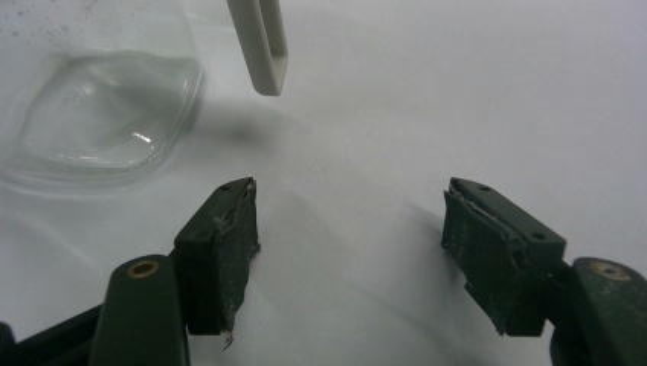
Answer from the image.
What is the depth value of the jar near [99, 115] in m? 0.134 metres.
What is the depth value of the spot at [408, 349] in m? 0.093 metres.
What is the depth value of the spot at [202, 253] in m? 0.062 metres.
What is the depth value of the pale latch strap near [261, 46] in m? 0.091 metres.
